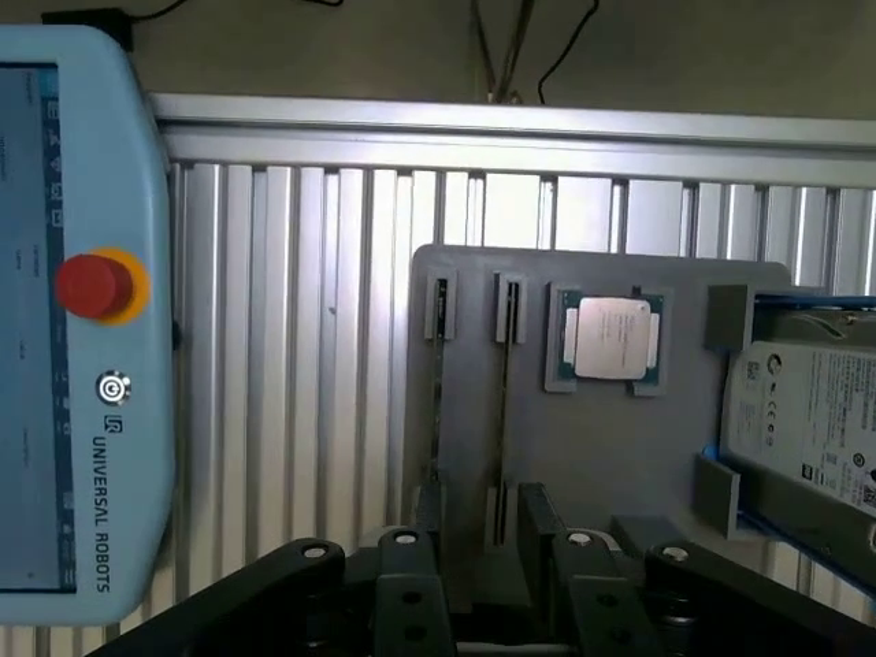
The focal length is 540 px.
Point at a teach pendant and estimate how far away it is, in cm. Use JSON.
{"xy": [67, 315], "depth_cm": 25.8}
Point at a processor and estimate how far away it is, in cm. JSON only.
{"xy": [611, 340], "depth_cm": 27.9}
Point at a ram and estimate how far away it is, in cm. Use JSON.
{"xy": [505, 412], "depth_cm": 29.0}
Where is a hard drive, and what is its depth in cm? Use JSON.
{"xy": [808, 426], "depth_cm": 22.5}
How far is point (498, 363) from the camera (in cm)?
29.3
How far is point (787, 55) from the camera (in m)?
1.11
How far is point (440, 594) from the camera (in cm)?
8.6
